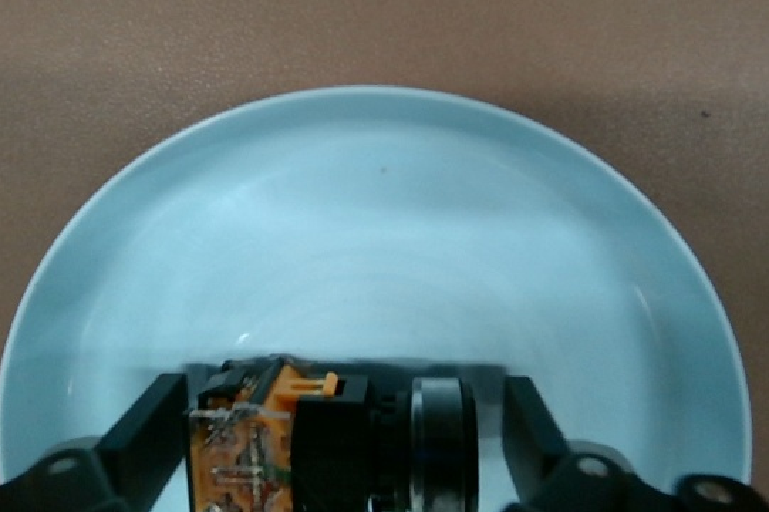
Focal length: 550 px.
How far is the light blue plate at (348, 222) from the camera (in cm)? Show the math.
Actual size ≈ 16.0 cm
Edges: (32, 280), (713, 290)
Size in pixels = √((713 − 32)² + (290 − 280)²) = 681 px
Distance = focal length × actual size ÷ size in pixels = 550 × 16.0 ÷ 681 = 12.9 cm
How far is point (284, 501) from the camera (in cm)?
12.6
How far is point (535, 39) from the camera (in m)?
0.141
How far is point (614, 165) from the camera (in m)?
0.146
